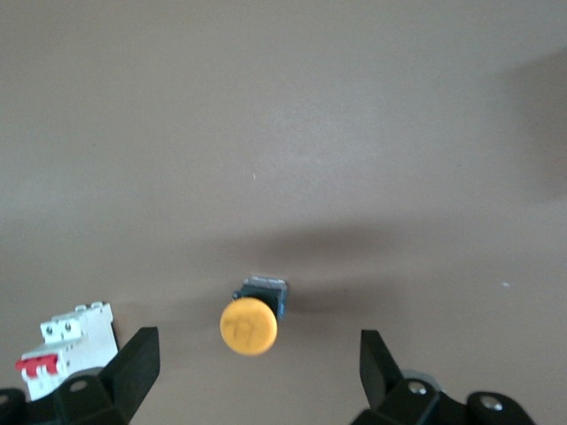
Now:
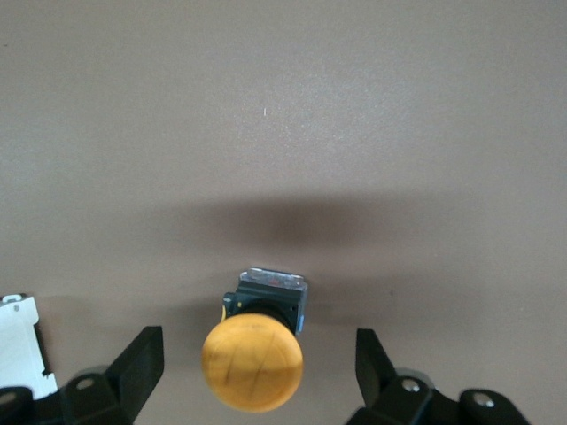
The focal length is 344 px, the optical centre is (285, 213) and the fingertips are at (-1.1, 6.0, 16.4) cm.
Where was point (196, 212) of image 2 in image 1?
[213, 242]
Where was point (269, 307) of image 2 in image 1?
[260, 297]
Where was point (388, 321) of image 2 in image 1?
[343, 309]
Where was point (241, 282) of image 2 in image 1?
[244, 285]
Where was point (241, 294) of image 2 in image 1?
[243, 291]
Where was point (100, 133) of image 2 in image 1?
[151, 195]
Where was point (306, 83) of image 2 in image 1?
[279, 158]
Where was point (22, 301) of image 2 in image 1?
[103, 306]
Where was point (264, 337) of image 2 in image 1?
[254, 310]
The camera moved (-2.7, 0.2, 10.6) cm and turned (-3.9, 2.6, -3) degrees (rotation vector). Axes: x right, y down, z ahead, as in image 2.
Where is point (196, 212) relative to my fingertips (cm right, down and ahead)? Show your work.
Match in image 1: (213, 242)
Lens distortion: small
Without the rotation = (213, 242) rotated by (3.9, -2.6, 3) degrees = (196, 214)
Disparity in y = 214 - 212 = 2 px, too small to triangulate
Depth ≈ 19.8 cm
Right of the camera = (x - centre x) · depth / focal length = (196 - 285) · 19.8 / 344 = -5.1 cm
Down from the camera = (y - centre y) · depth / focal length = (212 - 213) · 19.8 / 344 = -0.1 cm
From the fingertips = (right, down, depth) - fingertips = (-5.1, -0.1, 19.8) - (-1.1, 6.0, 16.4) = (-4.0, -6.1, 3.4) cm
Between the fingers? no
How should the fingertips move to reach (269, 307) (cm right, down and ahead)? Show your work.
Match in image 1: (260, 297)
Lens distortion: small
Without the rotation = (260, 297) rotated by (3.9, -2.6, 3) degrees = (241, 271)
Disparity in y = 271 - 307 = -36 px
Pixels from centre = 271 - 213 = 58 px
Depth = (focal length · move down - pixels from centre · move ahead) / disparity = (344 · 0.2 - 58 · 10.6) / (-36) = (68.8 - 614.8) / (-36) = -546 / (-36) = 15.2 cm
Right of the camera = (x - centre x) · depth / focal length = (269 - 285) · 15.2 / 344 = -0.7 cm
Down from the camera = (y - centre y) · depth / focal length = (307 - 213) · 15.2 / 344 = 4.2 cm
From the fingertips = (right, down, depth) - fingertips = (-0.7, 4.2, 15.2) - (-1.1, 6.0, 16.4) = (0.4, -1.8, -1.2) cm
Between the fingers? no
